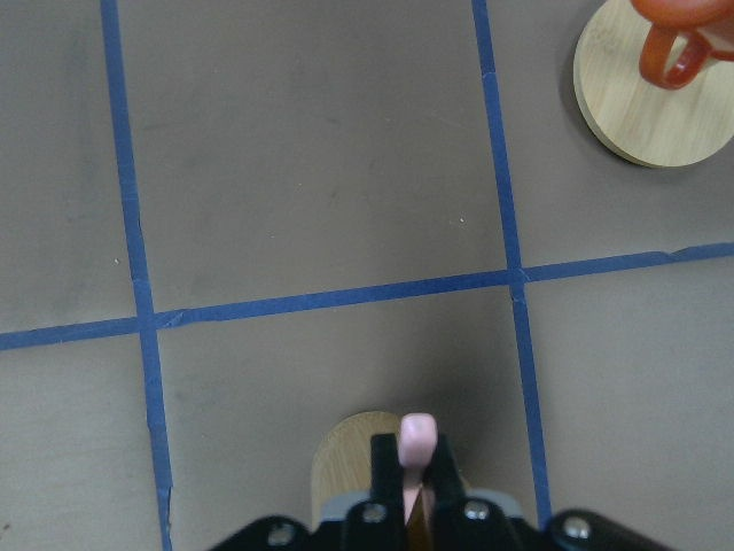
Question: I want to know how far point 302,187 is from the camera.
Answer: 33.9 cm

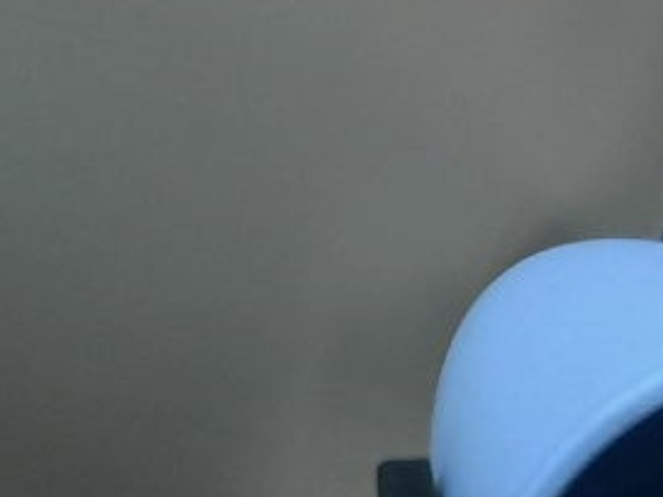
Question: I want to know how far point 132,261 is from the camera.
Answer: 22.7 cm

